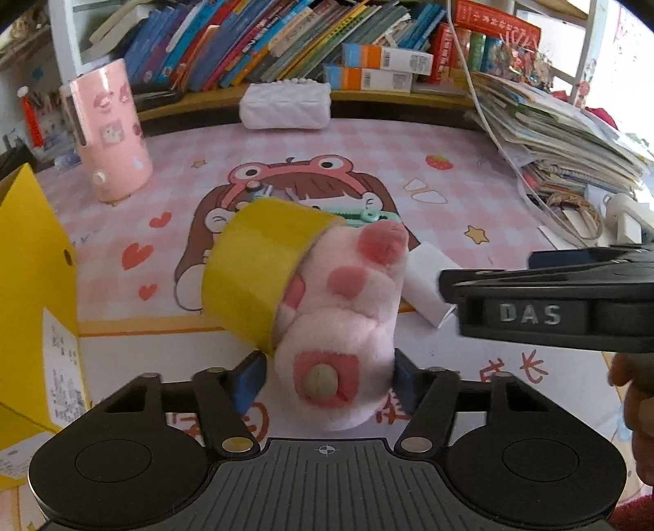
- Let's figure out how wide the pink plush paw located at <382, 242> is.
- about 0.020 metres
- Find which of the yellow tape roll and the pink cylinder holder located at <112, 150> lies farther from the camera.
- the pink cylinder holder
- Estimate how far the pink cylinder holder located at <112, 150> lies from the yellow tape roll located at <260, 249> in the physical scene.
- about 0.270 metres
- Where along the depth axis is the pink plush paw located at <382, 242>, counting from the camera?
- about 0.122 metres
